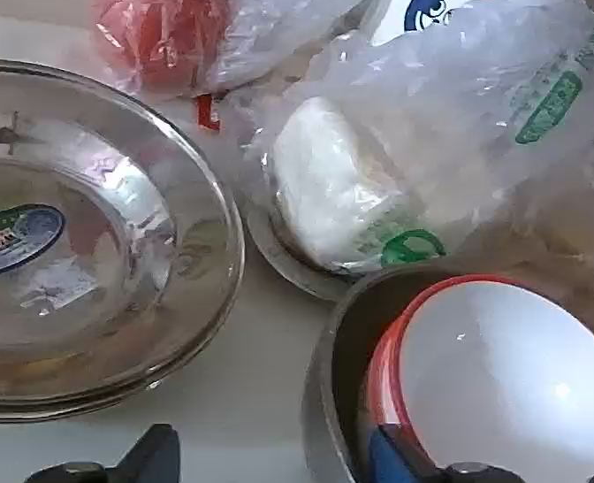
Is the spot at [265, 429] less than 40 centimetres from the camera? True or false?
True.
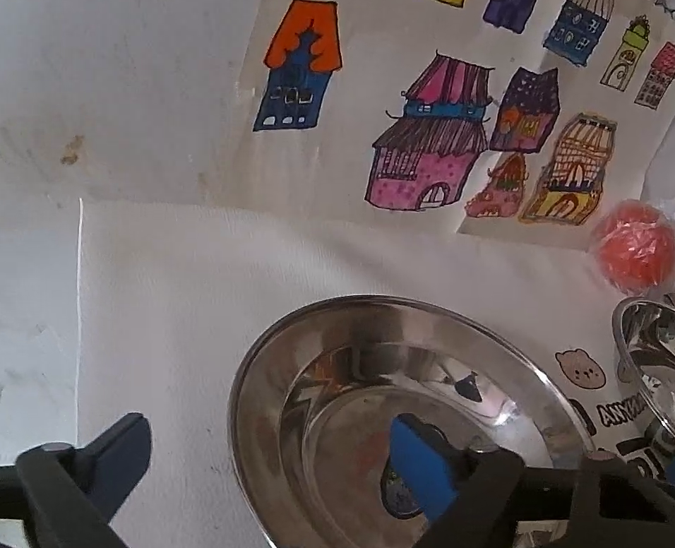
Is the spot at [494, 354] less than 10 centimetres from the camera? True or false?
False.
